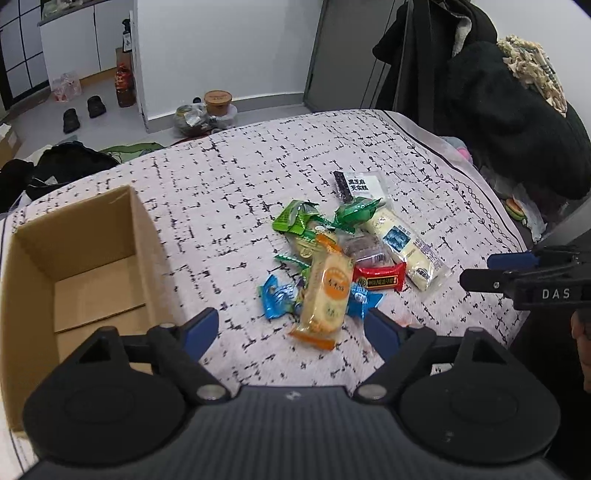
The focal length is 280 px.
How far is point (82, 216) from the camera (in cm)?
21.6
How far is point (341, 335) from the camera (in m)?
0.27
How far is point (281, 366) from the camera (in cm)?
24.2
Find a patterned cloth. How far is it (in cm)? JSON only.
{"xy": [212, 194], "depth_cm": 36.6}
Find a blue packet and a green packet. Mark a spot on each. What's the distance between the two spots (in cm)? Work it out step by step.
Blue packet: at (362, 299), depth: about 26.3 cm
Green packet: at (358, 212), depth: about 30.8 cm
Offset in the image plane: about 9.1 cm
Depth offset = 30.8 - 26.3 = 4.5 cm
Total distance = sqrt(offset in the image plane^2 + depth offset^2) = sqrt(9.1^2 + 4.5^2) = 10.2 cm
